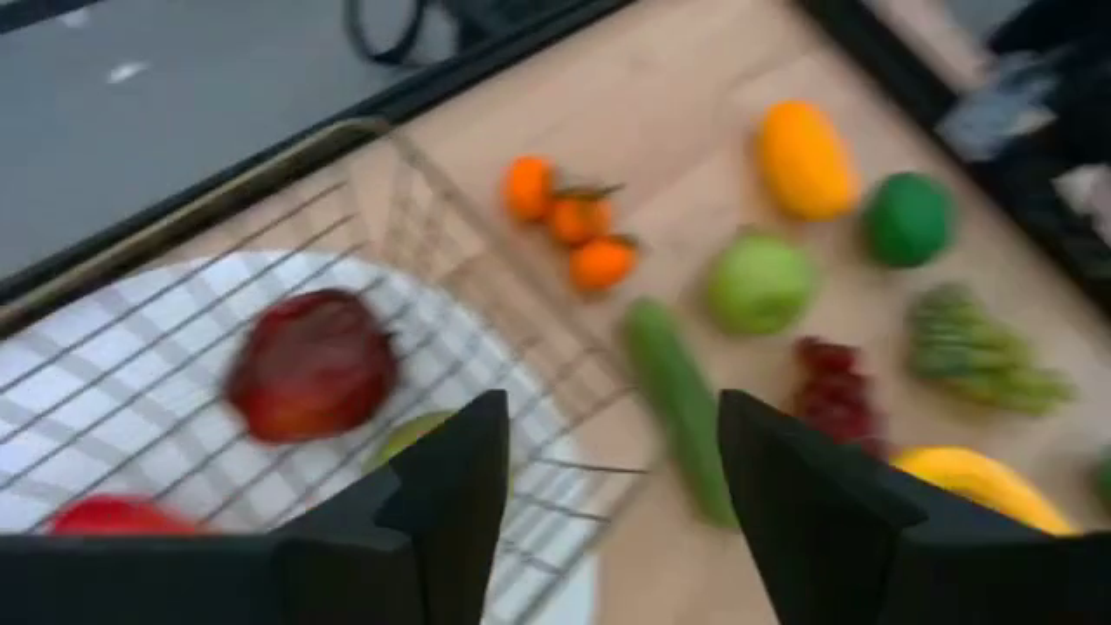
Prompt: Suppose the camera faces due south. Is the apple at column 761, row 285 on the east or west side of the small red fruit at column 106, row 514?
Response: west

Prompt: With equal real widths, which would appear narrower in the image: the small red fruit at column 106, row 514 or the apple?
Response: the apple

Prompt: If this shot were printed on clear film and looked at from the back, would the dark-red fruit at column 309, row 382 appear on the right or left of the small red fruit at column 106, row 514?
Response: left

Prompt: Tap the apple on its left side, camera view. Does the apple end up closer or farther, relative to the dark-red fruit at column 309, row 382?
Response: farther

Prompt: If you rotated this photo by 180 degrees, would the small red fruit at column 106, row 514 be the lower of the two, compared with the apple?
Response: no

Prompt: To focus on the small red fruit at column 106, row 514 instead of the apple, should a photographer set the lens nearer or farther?
Response: nearer

